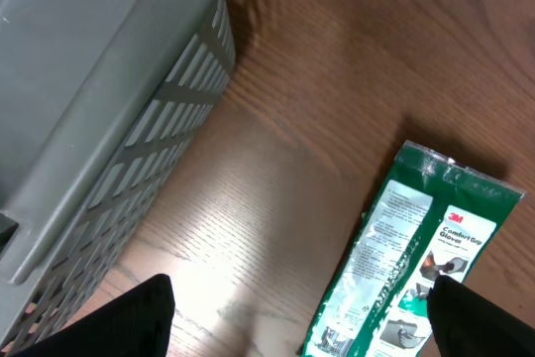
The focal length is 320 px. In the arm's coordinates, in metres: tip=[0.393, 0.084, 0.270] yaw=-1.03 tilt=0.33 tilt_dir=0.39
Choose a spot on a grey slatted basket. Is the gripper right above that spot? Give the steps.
Grey slatted basket: pixel (31, 301)
Where the gripper would land: (286, 176)
Gap right in the picture ≈ -0.141 m
Gap up in the picture ≈ -0.045 m
Picture right, in the arm's axes = (cos(yaw), sin(yaw)) = (cos(-1.03), sin(-1.03)) = (0.515, -0.857)
Picture up, in the arm's axes = (-sin(yaw), cos(yaw)) = (0.857, 0.515)
Move = gap right · picture right + gap up · picture up = -0.141 · (0.515, -0.857) + (-0.045) · (0.857, 0.515) = (-0.111, 0.098) m
Goal = tip + move = (0.393, 0.084) + (-0.111, 0.098) = (0.282, 0.182) m
Distance to move = √((-0.111)² + 0.098²) = 0.148 m
Lined up (within 0.02 m)? 0.148 ≥ 0.02, so no
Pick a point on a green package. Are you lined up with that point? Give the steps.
Green package: pixel (442, 206)
Where the gripper would land: (286, 176)
Gap right in the picture ≈ 0.165 m
Gap up in the picture ≈ -0.028 m
Picture right, in the arm's axes = (cos(yaw), sin(yaw)) = (cos(-1.03), sin(-1.03)) = (0.515, -0.857)
Picture up, in the arm's axes = (-sin(yaw), cos(yaw)) = (0.857, 0.515)
Move = gap right · picture right + gap up · picture up = 0.165 · (0.515, -0.857) + (-0.028) · (0.857, 0.515) = (0.061, -0.156) m
Goal = tip + move = (0.393, 0.084) + (0.061, -0.156) = (0.454, -0.072) m
Distance to move = √(0.061² + (-0.156)²) = 0.168 m
Lined up (within 0.02 m)? 0.168 ≥ 0.02, so no
